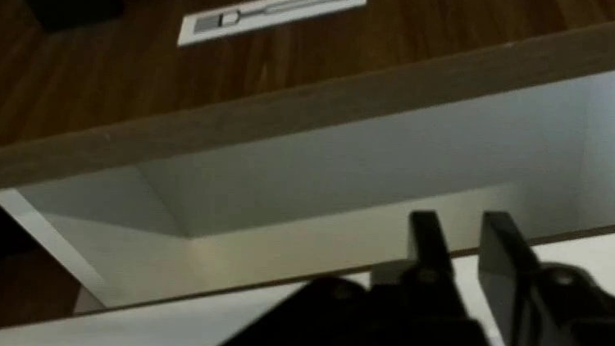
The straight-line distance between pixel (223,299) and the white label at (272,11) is 5in.
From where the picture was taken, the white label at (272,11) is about 9in away.
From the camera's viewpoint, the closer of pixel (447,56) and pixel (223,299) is pixel (447,56).
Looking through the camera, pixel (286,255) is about 17in away.
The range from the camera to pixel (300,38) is 8in.
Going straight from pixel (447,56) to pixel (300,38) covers 2in.
